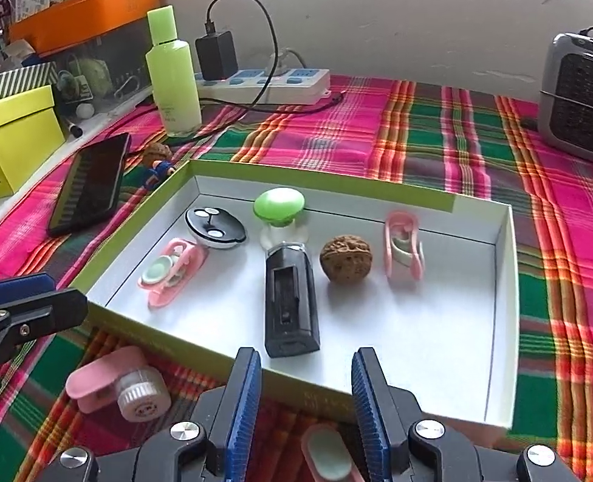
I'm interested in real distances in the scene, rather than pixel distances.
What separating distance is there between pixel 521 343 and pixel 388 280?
0.292 feet

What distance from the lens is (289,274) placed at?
0.202 meters

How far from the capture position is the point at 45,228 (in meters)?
0.314

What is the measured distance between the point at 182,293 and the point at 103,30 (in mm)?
484

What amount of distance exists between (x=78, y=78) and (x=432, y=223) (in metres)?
0.603

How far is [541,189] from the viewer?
0.278 metres

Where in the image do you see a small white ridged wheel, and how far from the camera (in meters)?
(141, 396), 0.153 meters

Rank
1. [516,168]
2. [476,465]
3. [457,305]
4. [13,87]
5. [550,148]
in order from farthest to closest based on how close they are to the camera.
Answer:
[13,87] > [550,148] > [516,168] > [457,305] > [476,465]

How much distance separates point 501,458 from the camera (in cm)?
6.6

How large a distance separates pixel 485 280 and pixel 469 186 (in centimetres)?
10.4

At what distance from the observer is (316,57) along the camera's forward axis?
0.580 meters

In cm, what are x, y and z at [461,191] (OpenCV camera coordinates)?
(13.4, -4.2, 28.3)

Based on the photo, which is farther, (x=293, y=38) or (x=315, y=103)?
(x=293, y=38)

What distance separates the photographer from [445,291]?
209mm

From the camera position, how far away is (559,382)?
154mm

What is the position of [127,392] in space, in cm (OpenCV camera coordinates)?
(-8.0, 7.0, 15.4)

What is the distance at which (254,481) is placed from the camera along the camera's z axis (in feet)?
0.469

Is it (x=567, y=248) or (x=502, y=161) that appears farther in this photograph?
(x=502, y=161)
